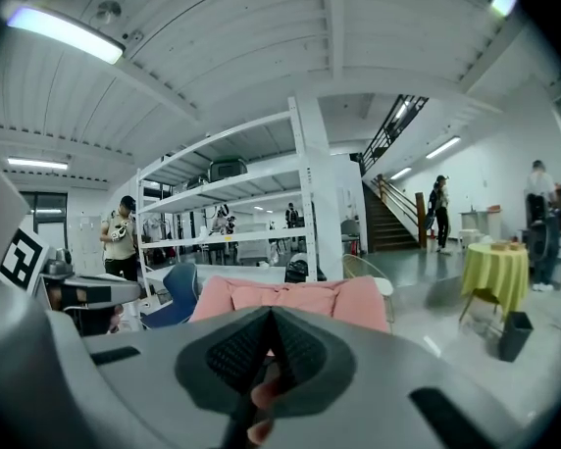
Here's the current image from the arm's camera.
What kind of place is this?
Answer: It looks like a large indoor workshop or open workspace with white walls and a high ceiling.
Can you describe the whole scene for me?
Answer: A gripper is in the foreground of a big white room, with something pink and cushioned just beyond it and tall metal shelving behind that. On the right there is a staircase and a round table with a yellow-green cloth, and several people are standing around the room.
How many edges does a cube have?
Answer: Twelve edges
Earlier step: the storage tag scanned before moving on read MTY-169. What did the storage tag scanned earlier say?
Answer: MTY-169
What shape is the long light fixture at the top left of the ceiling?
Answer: It is a long, narrow strip.
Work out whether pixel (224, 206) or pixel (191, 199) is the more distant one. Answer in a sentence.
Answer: Of pixel (224, 206) and pixel (191, 199), the one farther from the camera is pixel (224, 206).
